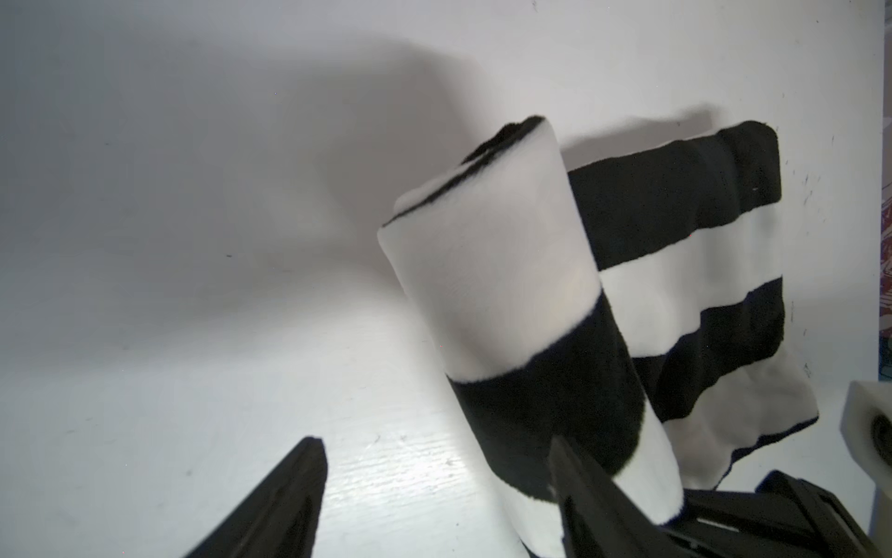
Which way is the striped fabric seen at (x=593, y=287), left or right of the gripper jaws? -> right
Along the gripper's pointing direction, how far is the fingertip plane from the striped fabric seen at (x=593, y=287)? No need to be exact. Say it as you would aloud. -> thirty-nine millimetres
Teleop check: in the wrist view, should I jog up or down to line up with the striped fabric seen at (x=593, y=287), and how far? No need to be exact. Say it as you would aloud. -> up thirty-one millimetres
